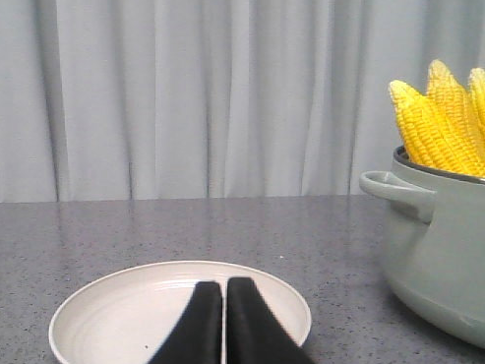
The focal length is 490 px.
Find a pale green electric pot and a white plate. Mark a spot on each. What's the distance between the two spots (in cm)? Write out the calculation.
Pale green electric pot: at (465, 243), depth ≈ 33.7 cm
White plate: at (109, 328), depth ≈ 38.4 cm
Gap across the image ≈ 26.5 cm
Depth gap = 38.4 − 33.7 = 4.7 cm
Total distance = √(gap across the image² + depth gap²) = √(26.5² + 4.7²) = 26.9 cm
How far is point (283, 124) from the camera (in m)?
0.800
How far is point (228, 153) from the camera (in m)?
0.792
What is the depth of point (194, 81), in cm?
76.7
